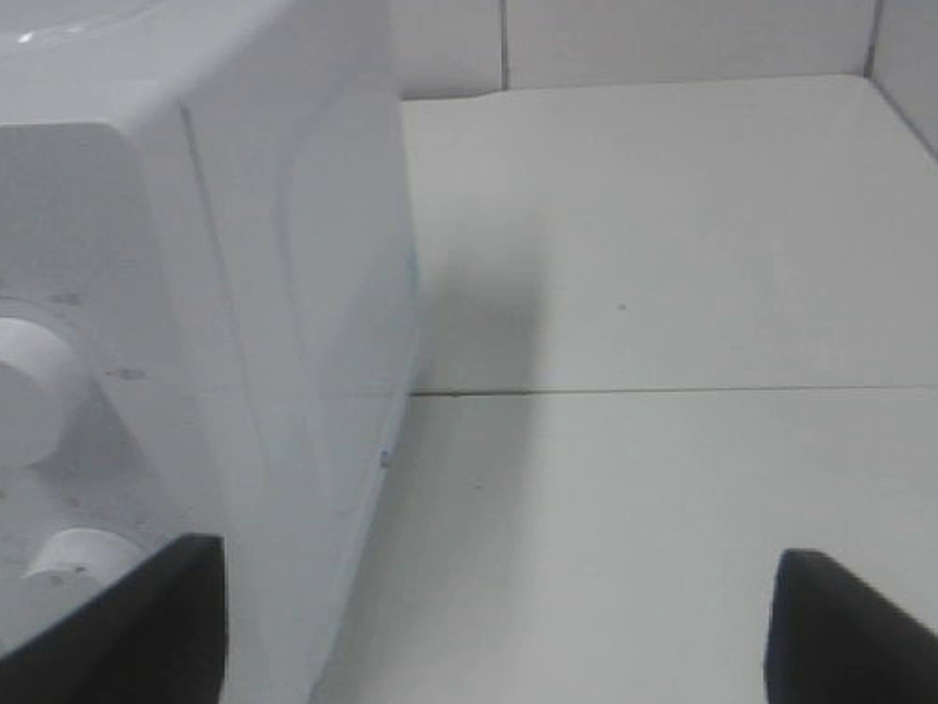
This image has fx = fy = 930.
With respect to the fingers, the blank white round button at pixel (10, 385) is located on the left.
Measured from the camera, the blank white round button at pixel (10, 385) is 239 mm away.
